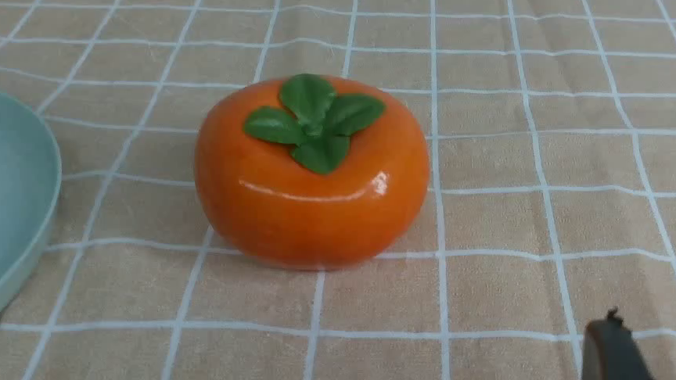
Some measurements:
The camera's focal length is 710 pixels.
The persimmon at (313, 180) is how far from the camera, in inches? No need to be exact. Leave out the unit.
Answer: 10
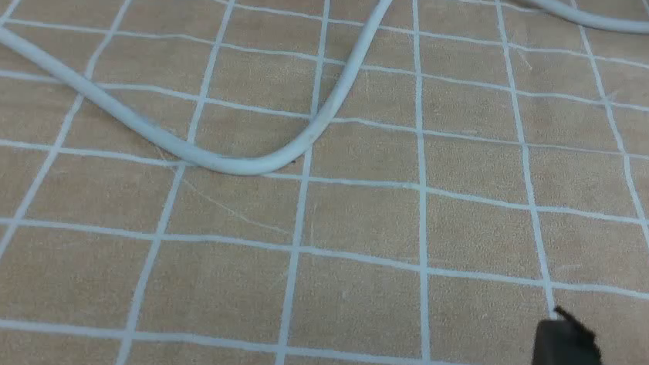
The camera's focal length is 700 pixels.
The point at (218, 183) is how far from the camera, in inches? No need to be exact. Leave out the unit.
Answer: 10
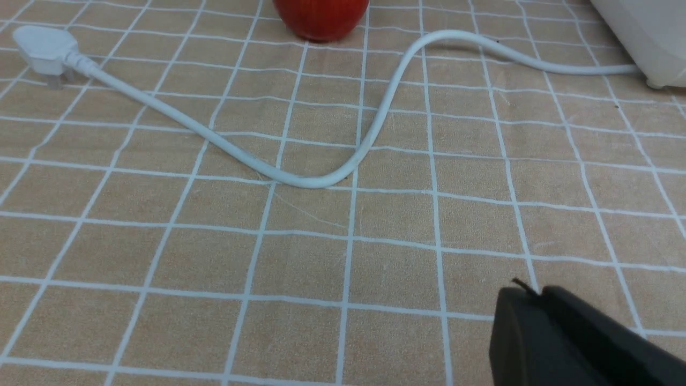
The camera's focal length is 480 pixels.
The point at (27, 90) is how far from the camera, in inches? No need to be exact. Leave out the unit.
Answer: 12
